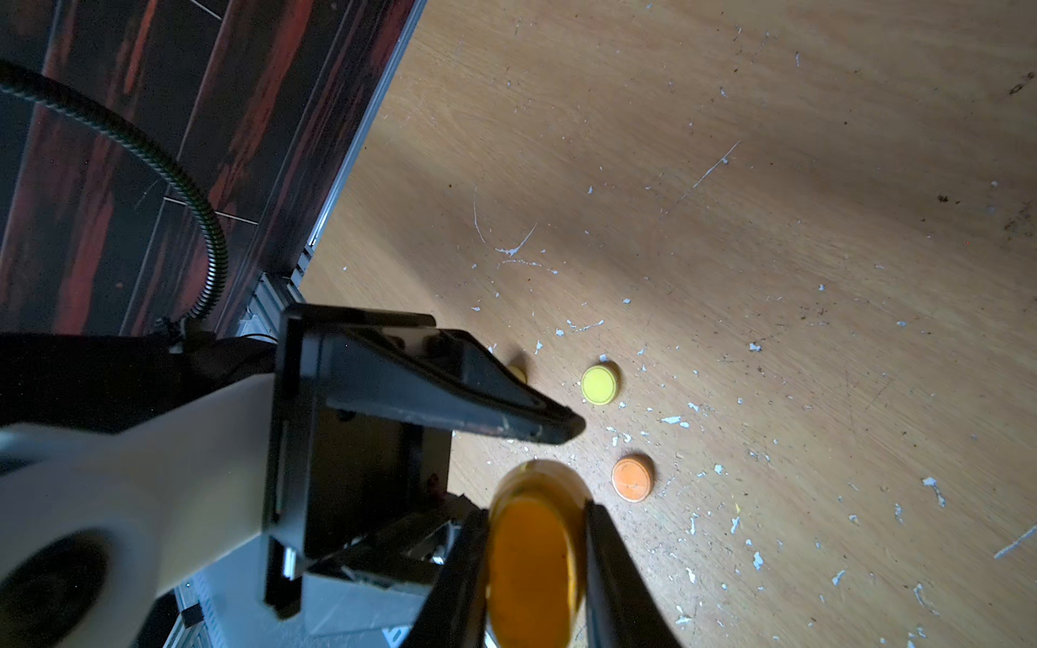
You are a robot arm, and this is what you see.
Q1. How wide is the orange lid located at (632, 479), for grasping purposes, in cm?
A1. 3.2cm.

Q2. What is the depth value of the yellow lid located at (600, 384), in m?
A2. 0.318m.

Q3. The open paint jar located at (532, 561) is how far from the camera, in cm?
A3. 8.1cm.

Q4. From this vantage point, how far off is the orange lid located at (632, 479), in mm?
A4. 299mm.

